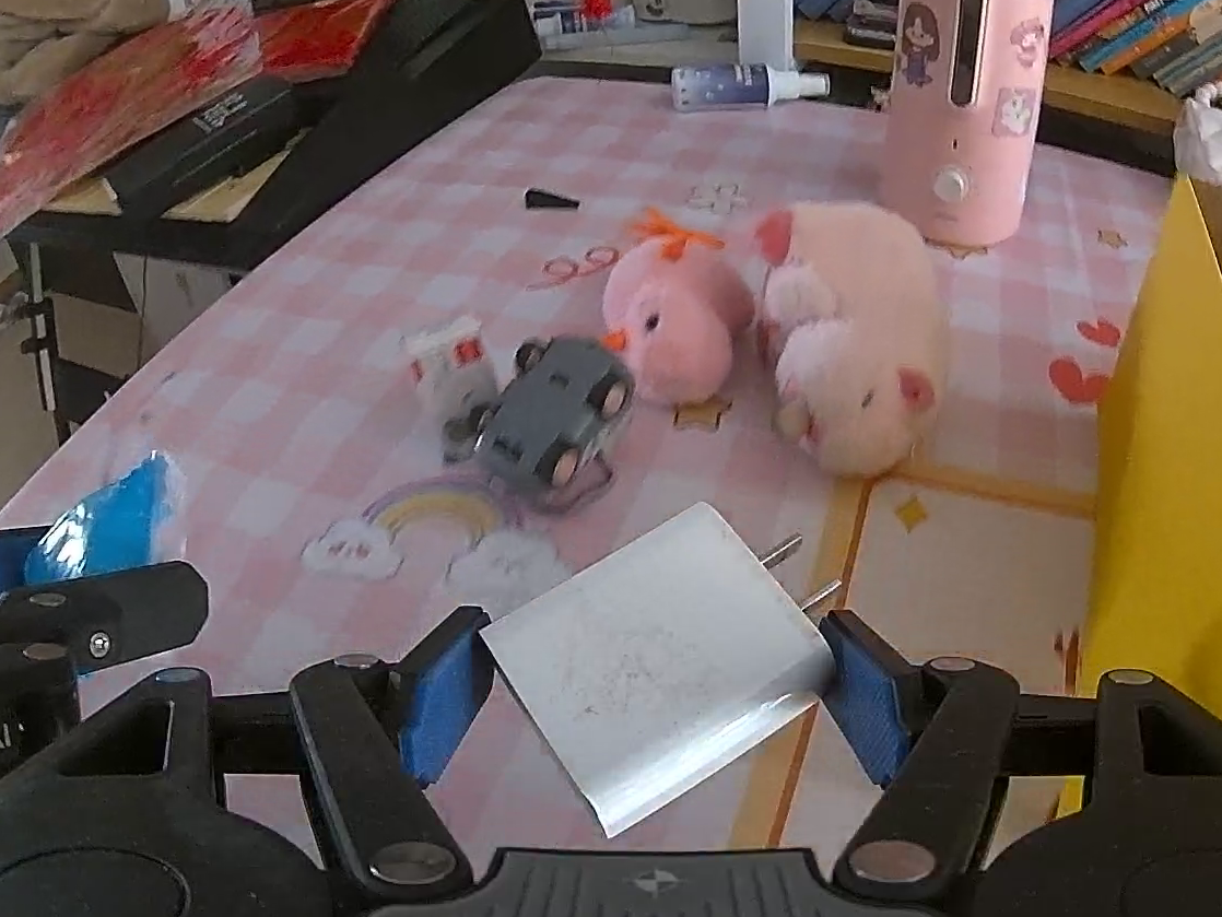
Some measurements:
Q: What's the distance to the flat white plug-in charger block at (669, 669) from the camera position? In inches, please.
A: 4.8 inches.
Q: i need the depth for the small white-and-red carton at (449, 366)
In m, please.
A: 0.294 metres.
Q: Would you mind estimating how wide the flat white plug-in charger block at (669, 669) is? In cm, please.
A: 4.4 centimetres.
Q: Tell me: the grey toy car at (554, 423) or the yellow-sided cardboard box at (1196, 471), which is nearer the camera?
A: The yellow-sided cardboard box.
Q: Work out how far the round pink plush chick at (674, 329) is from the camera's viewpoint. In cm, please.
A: 31.3 centimetres.
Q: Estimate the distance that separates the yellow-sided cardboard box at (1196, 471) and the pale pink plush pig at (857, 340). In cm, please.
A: 12.9 centimetres.
